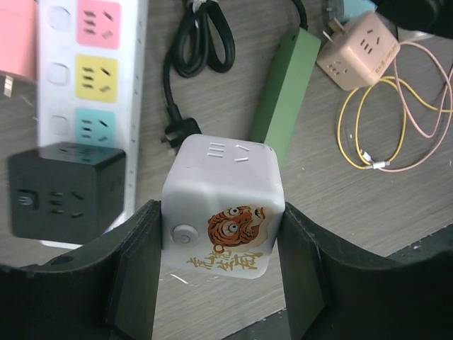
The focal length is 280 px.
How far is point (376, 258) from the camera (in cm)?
7.1
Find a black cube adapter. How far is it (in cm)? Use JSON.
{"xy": [68, 188], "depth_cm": 17.4}
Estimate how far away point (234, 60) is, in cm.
30.9
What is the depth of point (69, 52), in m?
0.21
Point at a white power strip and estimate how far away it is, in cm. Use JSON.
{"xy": [56, 106], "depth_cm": 21.8}
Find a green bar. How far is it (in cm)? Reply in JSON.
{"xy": [287, 85], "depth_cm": 27.9}
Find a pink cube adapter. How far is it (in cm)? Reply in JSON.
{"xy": [358, 49], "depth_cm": 28.4}
